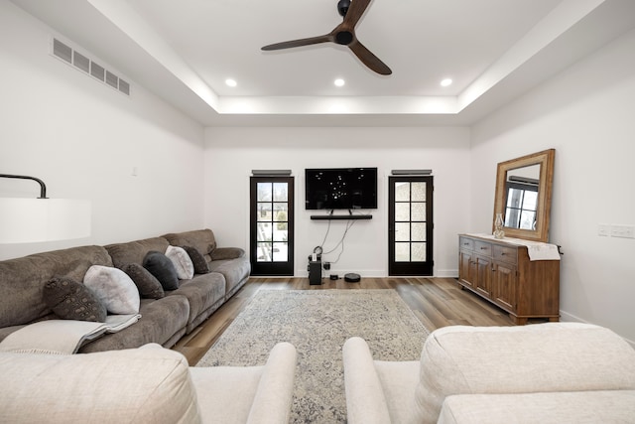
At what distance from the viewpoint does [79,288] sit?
6.05ft

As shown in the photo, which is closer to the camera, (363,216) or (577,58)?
(577,58)

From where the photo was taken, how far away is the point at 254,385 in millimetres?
1107

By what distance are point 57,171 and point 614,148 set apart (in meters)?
5.29

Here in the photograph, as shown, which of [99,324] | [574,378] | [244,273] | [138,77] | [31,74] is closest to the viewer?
[574,378]

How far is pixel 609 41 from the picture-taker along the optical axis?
8.29 ft

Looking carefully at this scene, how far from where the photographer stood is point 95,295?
1938 mm

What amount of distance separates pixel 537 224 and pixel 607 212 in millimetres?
686

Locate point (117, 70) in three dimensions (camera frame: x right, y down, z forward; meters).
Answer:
(-2.32, -1.65, 2.98)

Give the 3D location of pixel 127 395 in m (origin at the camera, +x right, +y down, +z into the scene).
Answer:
(-0.36, 0.35, 0.48)

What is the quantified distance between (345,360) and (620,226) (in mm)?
3090

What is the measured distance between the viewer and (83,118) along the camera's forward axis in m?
2.58

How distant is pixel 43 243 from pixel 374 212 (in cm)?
442

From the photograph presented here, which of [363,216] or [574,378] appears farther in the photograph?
[363,216]

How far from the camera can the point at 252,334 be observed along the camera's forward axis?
8.86 ft

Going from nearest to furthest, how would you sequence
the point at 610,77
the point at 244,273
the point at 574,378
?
1. the point at 574,378
2. the point at 610,77
3. the point at 244,273

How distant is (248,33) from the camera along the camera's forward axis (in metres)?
2.82

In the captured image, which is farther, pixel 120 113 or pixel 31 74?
pixel 120 113

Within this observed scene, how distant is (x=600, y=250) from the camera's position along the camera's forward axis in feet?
8.61

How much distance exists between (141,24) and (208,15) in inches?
27.5

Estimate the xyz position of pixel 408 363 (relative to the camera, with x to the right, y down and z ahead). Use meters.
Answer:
(0.45, 0.75, 1.27)

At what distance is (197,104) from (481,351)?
449cm

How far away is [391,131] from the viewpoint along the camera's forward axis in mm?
4961
